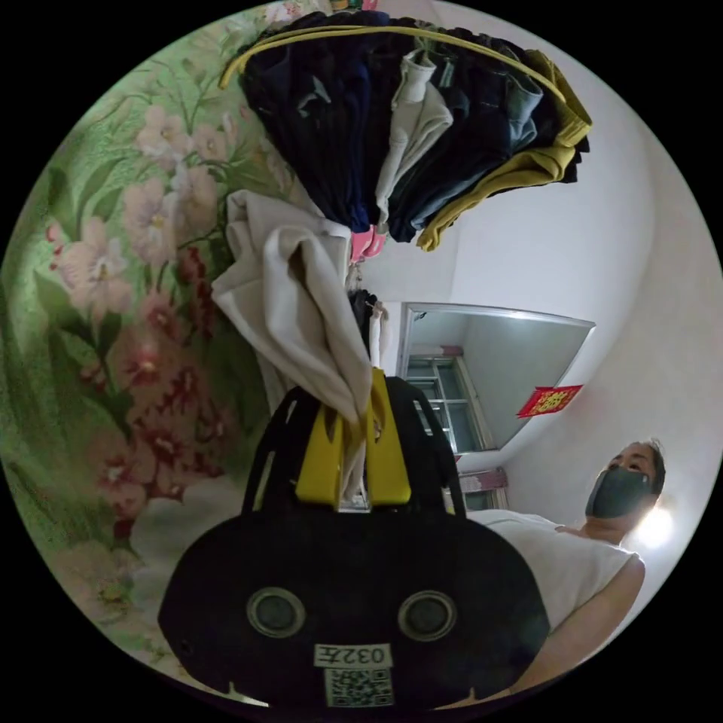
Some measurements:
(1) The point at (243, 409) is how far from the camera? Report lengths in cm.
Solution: 16.4 cm
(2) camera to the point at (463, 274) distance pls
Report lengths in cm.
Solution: 106.3 cm
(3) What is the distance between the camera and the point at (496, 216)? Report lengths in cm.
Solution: 79.4 cm
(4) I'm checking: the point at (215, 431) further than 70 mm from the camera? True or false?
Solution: true
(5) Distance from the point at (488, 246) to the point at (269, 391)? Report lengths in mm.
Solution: 1265 mm
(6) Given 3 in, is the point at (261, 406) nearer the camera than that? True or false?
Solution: false
